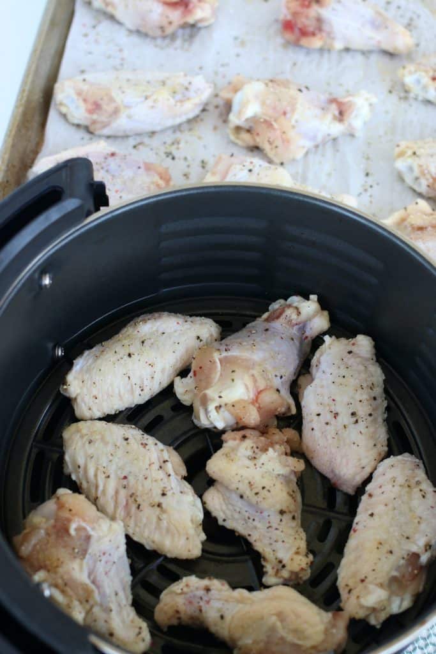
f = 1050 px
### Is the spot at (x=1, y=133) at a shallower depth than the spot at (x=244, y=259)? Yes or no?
No

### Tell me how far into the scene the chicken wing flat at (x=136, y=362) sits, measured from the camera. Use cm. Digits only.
53.0

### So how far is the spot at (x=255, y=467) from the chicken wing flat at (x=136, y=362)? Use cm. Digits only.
8.4

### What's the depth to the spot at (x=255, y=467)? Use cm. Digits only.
49.5

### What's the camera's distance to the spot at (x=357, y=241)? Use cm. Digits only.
53.0

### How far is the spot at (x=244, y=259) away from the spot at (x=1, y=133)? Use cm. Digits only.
20.9

